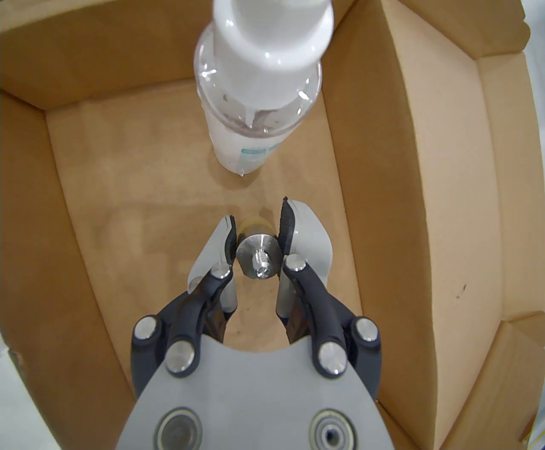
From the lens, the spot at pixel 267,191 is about 16.1cm away.
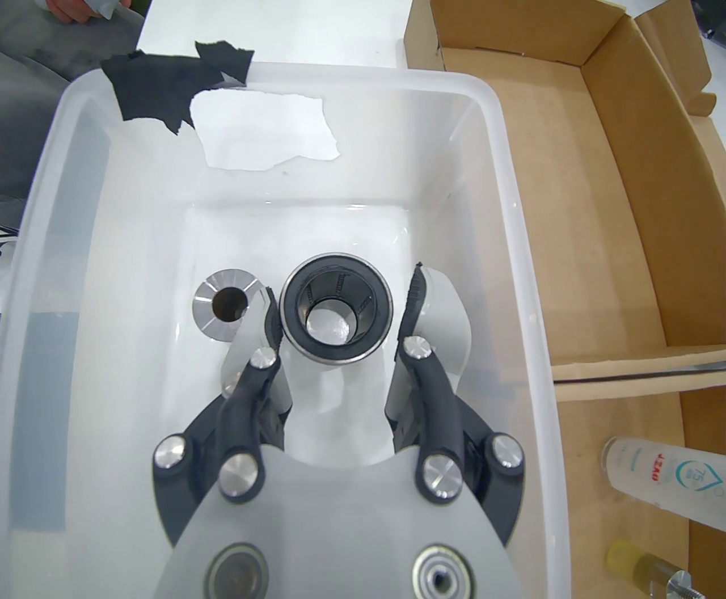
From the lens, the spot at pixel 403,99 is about 13.0cm away.
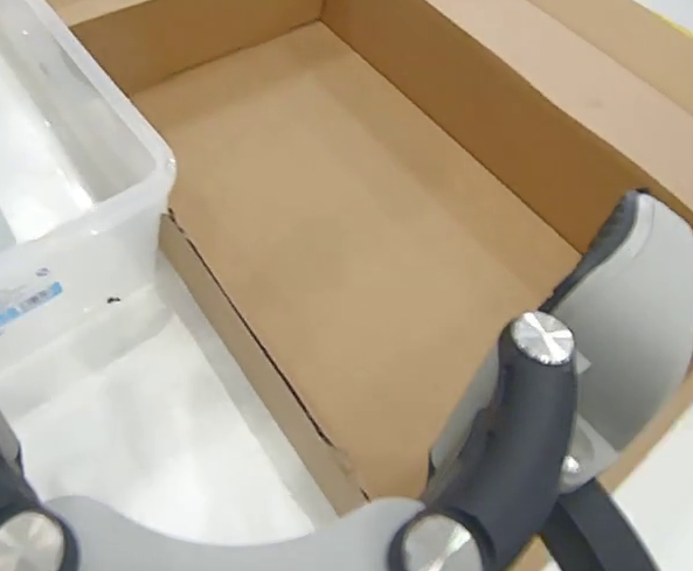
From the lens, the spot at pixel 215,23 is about 34.7cm away.
